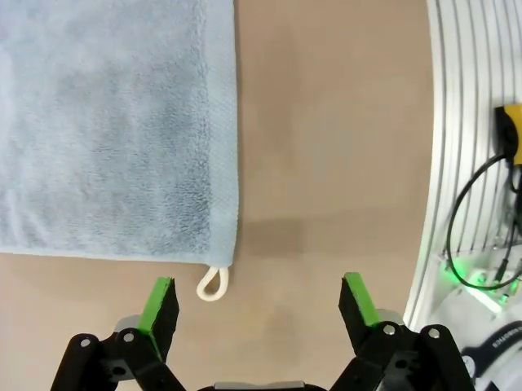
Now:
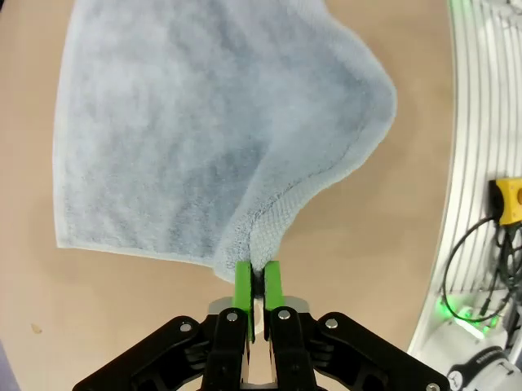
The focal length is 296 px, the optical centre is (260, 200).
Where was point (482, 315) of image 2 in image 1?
[498, 281]
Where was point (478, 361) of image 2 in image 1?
[494, 344]
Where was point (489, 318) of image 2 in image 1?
[507, 283]
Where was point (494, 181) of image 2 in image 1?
[502, 108]
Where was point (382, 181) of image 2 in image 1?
[317, 112]
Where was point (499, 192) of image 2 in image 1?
[510, 122]
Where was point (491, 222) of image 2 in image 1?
[502, 162]
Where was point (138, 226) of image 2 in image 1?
[18, 225]
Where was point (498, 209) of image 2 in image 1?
[511, 144]
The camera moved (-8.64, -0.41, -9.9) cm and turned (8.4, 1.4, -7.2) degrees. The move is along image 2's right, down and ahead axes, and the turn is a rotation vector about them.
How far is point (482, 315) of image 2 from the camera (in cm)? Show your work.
Same point in image 1: (498, 281)
Lens distortion: too large to triangulate
Depth by eye: about 41.5 cm
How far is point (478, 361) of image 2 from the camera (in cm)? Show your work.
Same point in image 1: (494, 344)
Lens distortion: too large to triangulate
Depth by eye: about 33.4 cm
